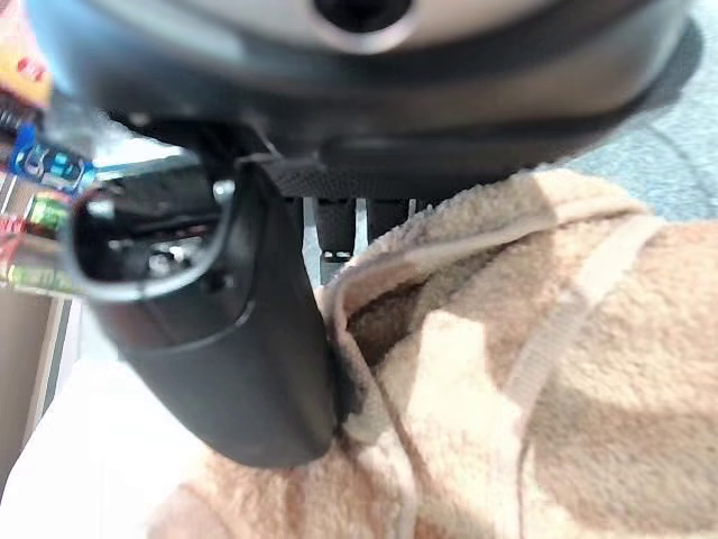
Could you tell me how far apart the spot at pixel <242, 401> and the spot at pixel <272, 392> really are (metres)? Digits only.
Answer: 0.006
How far away from the viewer does the spot at pixel <706, 400> sit (metres)? Digits only.
Answer: 0.080
Tell me how far it is between the spot at pixel <498, 168> and the spot at pixel <706, 400>. [metres] Digits only.
Answer: 0.079
Find the distance between the spot at pixel <315, 458> and the spot at pixel <248, 373>. [metres] Digits only.
Answer: 0.036
Which sits in front relative to the camera, the spot at pixel <233, 464> or the spot at pixel <248, 373>?
Answer: spot at pixel <248, 373>
